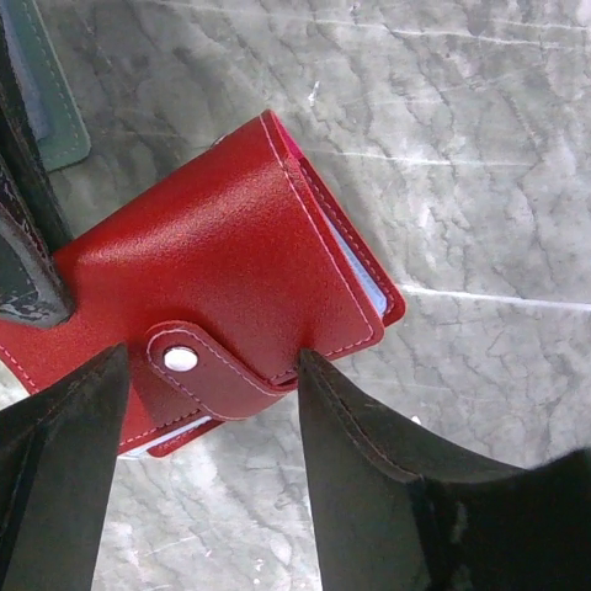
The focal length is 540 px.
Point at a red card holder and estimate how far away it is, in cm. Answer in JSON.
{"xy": [225, 273], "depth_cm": 13.9}
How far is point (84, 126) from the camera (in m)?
0.155
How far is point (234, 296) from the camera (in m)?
0.142
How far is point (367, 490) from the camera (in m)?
0.072
